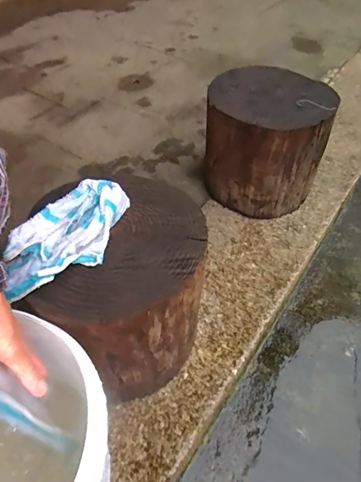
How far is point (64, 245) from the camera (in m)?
0.419
